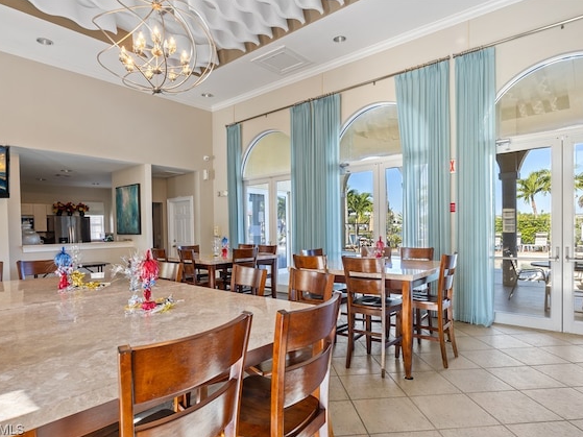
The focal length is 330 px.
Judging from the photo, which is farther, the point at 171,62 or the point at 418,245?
the point at 171,62

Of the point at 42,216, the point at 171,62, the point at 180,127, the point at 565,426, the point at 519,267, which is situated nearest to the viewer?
the point at 565,426

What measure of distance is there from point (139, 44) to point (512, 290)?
16.1 ft

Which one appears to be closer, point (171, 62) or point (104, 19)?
point (104, 19)

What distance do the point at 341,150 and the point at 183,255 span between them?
3.08 meters

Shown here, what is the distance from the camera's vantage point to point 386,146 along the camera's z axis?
511 cm

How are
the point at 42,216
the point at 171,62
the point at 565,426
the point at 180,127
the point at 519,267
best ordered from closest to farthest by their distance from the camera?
the point at 565,426
the point at 519,267
the point at 171,62
the point at 180,127
the point at 42,216

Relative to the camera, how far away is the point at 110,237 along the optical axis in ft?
25.4

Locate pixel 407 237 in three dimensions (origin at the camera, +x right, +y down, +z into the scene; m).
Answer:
(1.62, 0.26, 4.61)

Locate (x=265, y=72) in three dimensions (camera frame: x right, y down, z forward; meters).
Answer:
(-0.47, -2.59, 5.81)

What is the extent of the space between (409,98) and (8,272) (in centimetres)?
640

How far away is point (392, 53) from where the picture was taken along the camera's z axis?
484 cm

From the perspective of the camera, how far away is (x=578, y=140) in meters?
3.69

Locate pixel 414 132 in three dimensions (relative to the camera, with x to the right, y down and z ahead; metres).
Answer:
(1.70, -1.18, 4.57)

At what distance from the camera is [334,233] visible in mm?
5396

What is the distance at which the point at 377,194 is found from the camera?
514cm

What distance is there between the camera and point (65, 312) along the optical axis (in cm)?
164

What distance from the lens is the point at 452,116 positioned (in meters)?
4.31

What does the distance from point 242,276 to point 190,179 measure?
5821 mm

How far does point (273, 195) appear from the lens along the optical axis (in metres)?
6.68

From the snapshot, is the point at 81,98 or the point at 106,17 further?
the point at 81,98

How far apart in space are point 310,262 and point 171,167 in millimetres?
4903

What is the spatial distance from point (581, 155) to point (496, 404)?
3.03 metres
